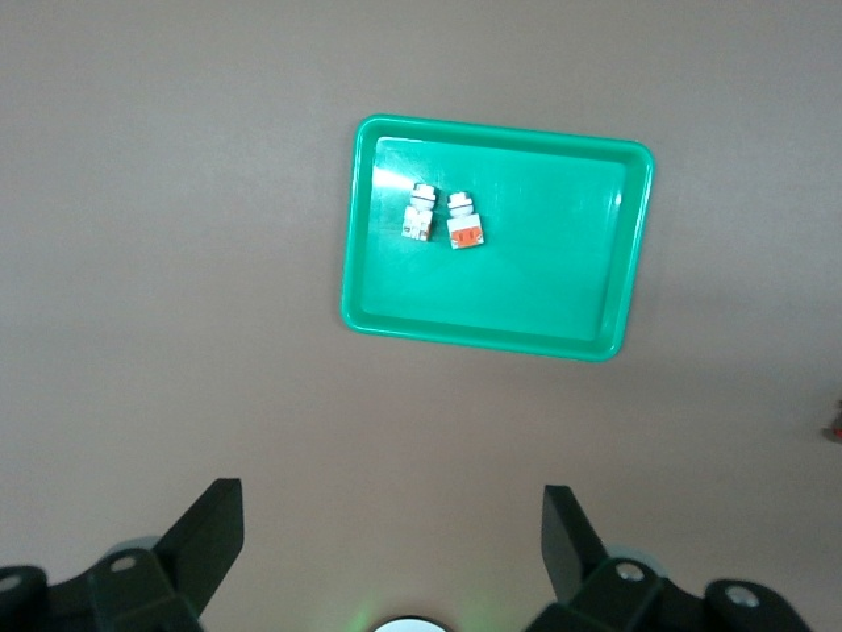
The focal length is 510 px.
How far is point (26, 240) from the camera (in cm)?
63.6
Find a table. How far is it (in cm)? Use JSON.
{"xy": [392, 528], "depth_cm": 68.8}
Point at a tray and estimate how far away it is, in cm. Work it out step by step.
Position in the image: (553, 263)
Endpoints: (347, 223), (639, 254)
Size in pixels = sqrt((639 - 347)^2 + (254 - 223)^2) = 294 px
Actual size: about 33.6 cm
Distance = focal length * actual size / size in pixels = 510 * 33.6 / 294 = 58.3 cm
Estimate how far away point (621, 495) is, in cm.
66.1
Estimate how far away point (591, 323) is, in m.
0.621
